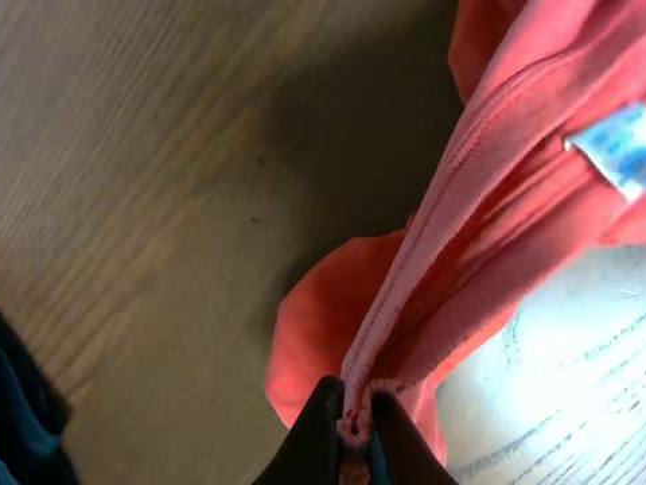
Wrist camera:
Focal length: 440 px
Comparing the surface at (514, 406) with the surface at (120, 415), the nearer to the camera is the surface at (514, 406).
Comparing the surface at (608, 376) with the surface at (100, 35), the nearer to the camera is the surface at (608, 376).
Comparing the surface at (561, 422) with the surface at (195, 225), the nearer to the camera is the surface at (561, 422).
